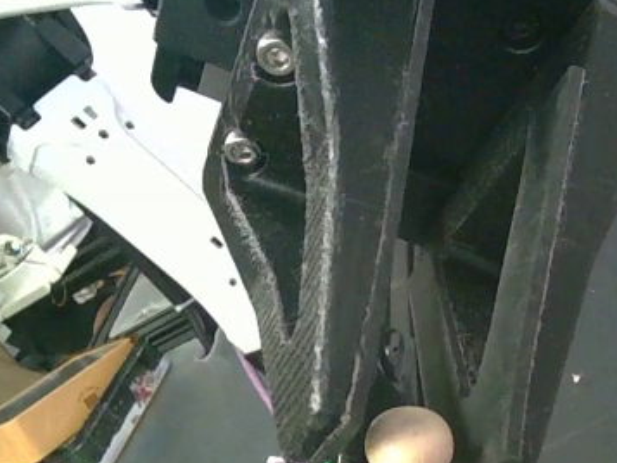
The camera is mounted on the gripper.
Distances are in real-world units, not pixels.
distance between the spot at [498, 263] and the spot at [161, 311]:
92.0 cm
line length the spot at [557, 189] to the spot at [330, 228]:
3.5 cm
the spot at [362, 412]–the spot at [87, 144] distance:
36.8 cm
